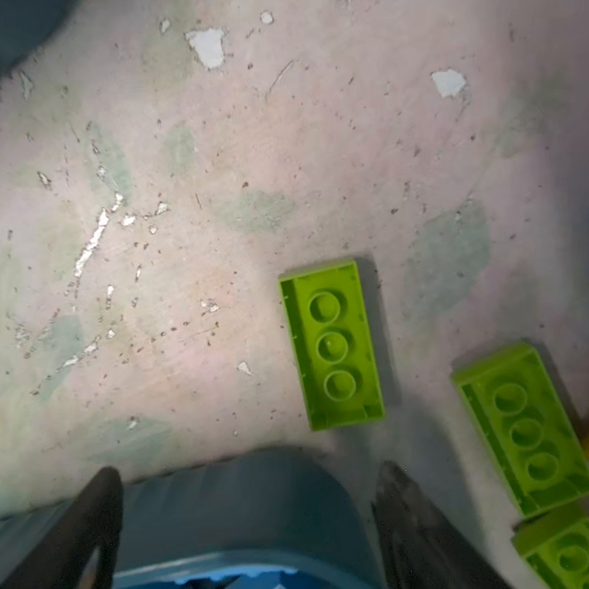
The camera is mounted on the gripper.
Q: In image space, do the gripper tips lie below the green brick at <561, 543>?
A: No.
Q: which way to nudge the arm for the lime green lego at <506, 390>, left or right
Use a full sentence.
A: To bring the tool in line with the lime green lego at <506, 390>, nudge it right.
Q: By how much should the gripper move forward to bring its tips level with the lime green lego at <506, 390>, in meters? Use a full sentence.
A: The approach depth from the fingertips to the lime green lego at <506, 390> is about 0.051m.
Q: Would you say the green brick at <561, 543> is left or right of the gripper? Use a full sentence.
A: With the gripper as reference, the green brick at <561, 543> sits to the right.
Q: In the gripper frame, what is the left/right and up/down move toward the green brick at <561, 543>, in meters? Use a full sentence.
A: The alignment correction needed for the green brick at <561, 543> in the gripper's frame is 0.139m to the right and 0.082m down.
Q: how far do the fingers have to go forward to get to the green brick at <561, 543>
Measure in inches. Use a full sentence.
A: Ignoring sideways offset, the green brick at <561, 543> is ahead of the fingertips along the gripper's axis by 1.2in.
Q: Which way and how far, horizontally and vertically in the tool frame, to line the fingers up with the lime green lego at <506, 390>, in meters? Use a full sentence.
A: The alignment correction needed for the lime green lego at <506, 390> in the end effector's frame is 0.107m to the right and 0.020m down.
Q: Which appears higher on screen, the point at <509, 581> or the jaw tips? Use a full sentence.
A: In the image, the jaw tips appear higher than the point at <509, 581>.
